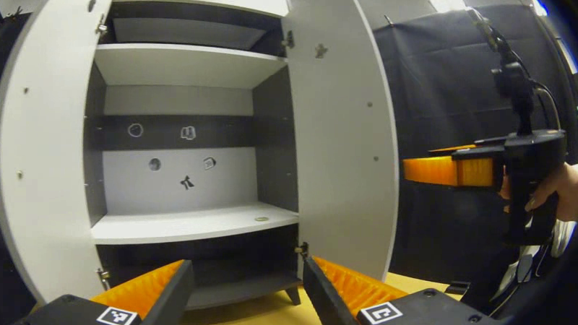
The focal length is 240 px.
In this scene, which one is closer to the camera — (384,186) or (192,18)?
(384,186)

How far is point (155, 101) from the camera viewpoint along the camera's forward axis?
60.0 centimetres

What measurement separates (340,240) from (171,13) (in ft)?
2.479

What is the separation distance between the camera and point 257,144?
0.764 m

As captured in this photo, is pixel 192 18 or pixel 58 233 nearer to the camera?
pixel 58 233

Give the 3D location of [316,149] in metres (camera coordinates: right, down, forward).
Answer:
(0.058, -0.030, 0.489)

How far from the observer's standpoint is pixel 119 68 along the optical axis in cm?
43.5

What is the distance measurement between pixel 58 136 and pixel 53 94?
0.070m

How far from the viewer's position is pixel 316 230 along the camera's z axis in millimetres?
494

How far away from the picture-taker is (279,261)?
0.639m

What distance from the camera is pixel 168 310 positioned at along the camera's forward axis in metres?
0.080

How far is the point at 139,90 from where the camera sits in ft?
1.868

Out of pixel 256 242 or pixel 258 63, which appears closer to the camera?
pixel 258 63

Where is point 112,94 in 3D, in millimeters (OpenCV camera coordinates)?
(-527, -237, 522)

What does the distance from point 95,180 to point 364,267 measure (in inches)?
25.03

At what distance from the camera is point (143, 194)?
23.00 inches

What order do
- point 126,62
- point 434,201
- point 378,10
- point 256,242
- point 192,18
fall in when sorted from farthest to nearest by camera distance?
point 378,10
point 434,201
point 256,242
point 192,18
point 126,62

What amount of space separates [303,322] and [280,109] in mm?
680

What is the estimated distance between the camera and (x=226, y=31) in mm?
604

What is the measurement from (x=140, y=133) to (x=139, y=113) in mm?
76

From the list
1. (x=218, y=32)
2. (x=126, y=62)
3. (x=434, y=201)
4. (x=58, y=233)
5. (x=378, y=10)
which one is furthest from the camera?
(x=378, y=10)

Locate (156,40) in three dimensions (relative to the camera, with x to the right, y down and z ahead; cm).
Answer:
(-42.0, -46.4, 57.3)

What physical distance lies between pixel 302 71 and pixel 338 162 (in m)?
0.254
